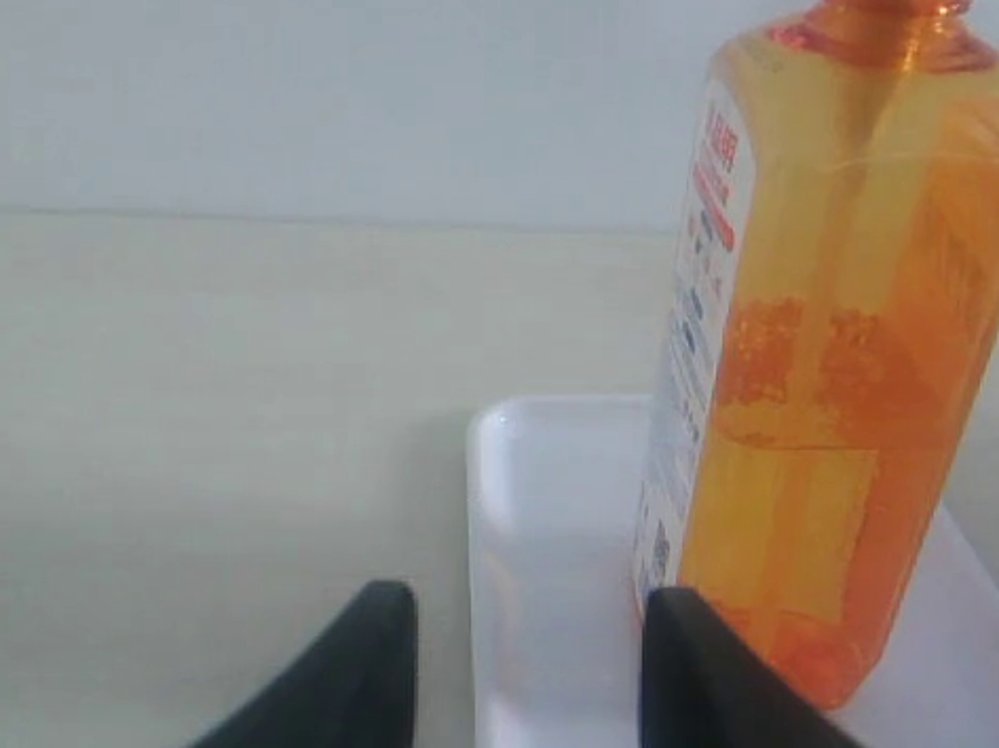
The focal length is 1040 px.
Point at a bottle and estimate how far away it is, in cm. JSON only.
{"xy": [869, 180], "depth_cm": 24.9}
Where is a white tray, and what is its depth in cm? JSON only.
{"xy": [962, 706], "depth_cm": 35.6}
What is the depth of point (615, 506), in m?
0.440
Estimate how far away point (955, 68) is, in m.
0.254
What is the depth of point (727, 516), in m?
0.302
